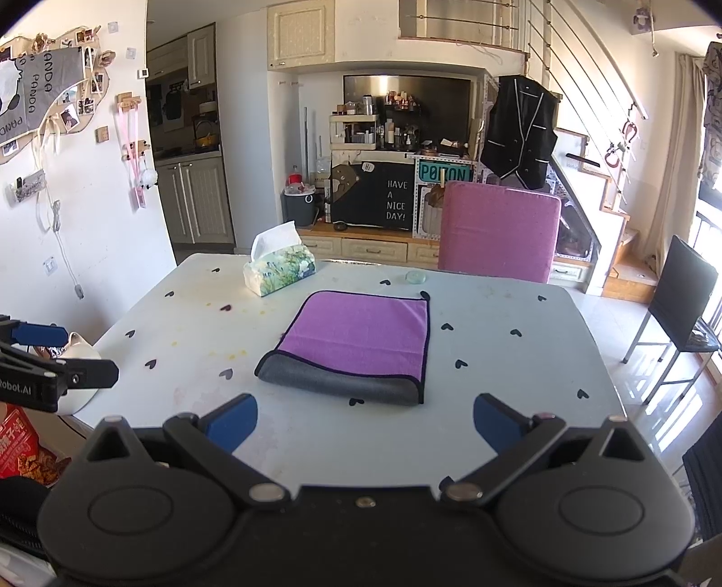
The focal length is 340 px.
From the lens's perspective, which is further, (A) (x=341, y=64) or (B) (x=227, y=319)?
(A) (x=341, y=64)

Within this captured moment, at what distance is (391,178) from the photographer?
217.7 cm

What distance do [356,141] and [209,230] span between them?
147.7 centimetres

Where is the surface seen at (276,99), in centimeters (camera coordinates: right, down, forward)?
(-65.7, -153.0, 199.8)

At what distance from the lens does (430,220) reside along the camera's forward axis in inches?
87.75

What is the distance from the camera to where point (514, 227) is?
74.63 inches

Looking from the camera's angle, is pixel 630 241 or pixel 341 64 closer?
pixel 341 64

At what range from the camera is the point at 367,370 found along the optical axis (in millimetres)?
610

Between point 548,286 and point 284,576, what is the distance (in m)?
0.990

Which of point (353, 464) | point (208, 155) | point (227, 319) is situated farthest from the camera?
point (208, 155)

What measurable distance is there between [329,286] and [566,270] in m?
2.133

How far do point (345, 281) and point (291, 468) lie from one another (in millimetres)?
532

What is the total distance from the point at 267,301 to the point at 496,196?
1593 millimetres

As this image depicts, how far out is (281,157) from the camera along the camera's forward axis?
2295mm

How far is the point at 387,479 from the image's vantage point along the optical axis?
43.2cm

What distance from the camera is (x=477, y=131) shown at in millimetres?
1981

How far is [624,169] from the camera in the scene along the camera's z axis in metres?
1.660

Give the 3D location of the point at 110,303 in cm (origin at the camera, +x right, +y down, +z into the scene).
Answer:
(-106.1, -3.8, 108.5)

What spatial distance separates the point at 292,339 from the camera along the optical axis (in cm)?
67.6

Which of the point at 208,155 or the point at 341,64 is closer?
the point at 341,64

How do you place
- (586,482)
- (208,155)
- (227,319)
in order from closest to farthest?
(586,482) < (227,319) < (208,155)

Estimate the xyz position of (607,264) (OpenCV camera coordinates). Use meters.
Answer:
(1.830, -0.365, 2.080)

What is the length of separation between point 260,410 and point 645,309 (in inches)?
114.57
